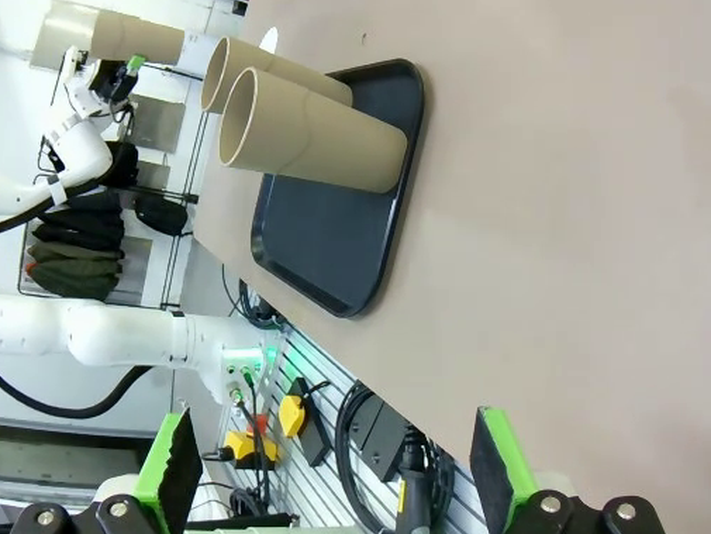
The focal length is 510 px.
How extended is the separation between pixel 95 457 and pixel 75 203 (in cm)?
304.6

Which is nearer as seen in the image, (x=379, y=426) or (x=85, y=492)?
(x=379, y=426)

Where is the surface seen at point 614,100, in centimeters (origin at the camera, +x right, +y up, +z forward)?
(16.9, 10.8, 29.0)

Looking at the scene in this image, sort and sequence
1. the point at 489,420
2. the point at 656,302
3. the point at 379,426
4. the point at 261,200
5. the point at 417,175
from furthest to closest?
1. the point at 261,200
2. the point at 379,426
3. the point at 417,175
4. the point at 656,302
5. the point at 489,420

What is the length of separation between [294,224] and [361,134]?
0.242m

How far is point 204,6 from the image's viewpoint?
389.1 cm

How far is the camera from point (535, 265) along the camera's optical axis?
1.094 feet

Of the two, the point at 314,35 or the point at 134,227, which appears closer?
the point at 314,35

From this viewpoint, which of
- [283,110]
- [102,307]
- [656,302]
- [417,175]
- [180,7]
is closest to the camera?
[656,302]

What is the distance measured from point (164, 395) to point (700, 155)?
16.211ft

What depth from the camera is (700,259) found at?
23.5 cm

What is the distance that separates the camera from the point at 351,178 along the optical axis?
456 millimetres

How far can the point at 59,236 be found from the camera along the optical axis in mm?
3489

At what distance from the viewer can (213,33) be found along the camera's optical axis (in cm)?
398.5

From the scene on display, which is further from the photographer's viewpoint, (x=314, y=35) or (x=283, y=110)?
(x=314, y=35)

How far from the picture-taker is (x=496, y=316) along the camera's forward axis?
357mm

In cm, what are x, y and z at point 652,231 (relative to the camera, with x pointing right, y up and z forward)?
(17.3, 2.1, 26.2)

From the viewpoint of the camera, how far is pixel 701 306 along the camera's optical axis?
9.08 inches

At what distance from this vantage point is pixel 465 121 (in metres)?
0.412

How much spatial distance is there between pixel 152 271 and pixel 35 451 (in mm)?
2612

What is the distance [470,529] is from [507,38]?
498 mm

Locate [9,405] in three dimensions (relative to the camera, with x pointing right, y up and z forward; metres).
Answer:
(-3.034, -1.206, 3.653)

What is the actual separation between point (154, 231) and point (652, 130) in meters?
4.362
